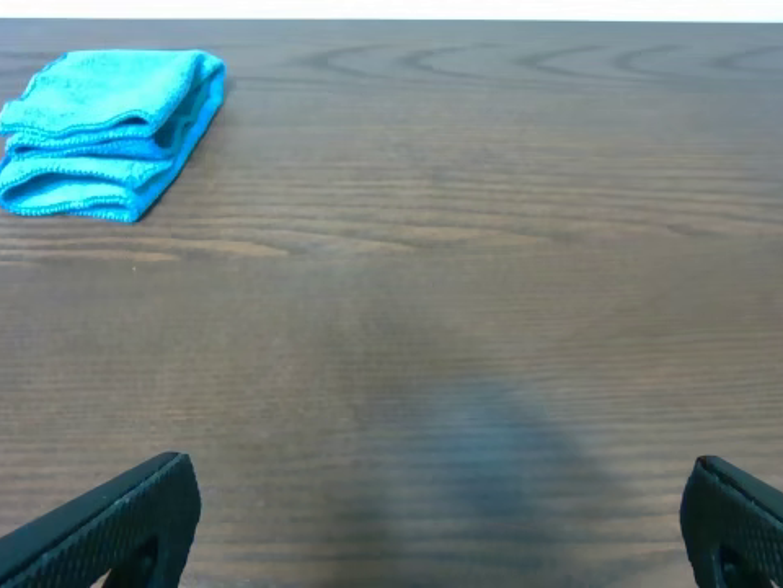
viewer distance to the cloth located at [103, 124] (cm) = 30.7
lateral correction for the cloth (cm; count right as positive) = -19.5
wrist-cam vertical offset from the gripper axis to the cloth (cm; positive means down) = -2.6
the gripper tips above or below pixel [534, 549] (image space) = above
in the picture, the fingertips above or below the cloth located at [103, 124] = below
